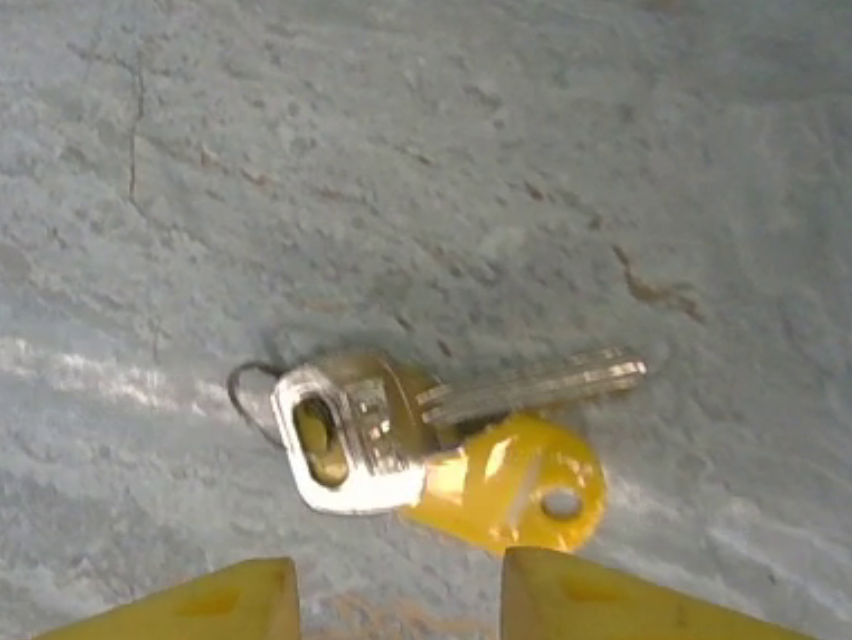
With the origin at the keys seen at (356, 433) and x increasing to the left in the image, is the yellow tag seen at (522, 482)'s x coordinate negative or positive?
=> Negative
If I put my fingers on the right side of the keys seen at (356, 433), from the camera's view, are they between the keys seen at (356, 433) and the yellow tag seen at (522, 482)?
=> Yes
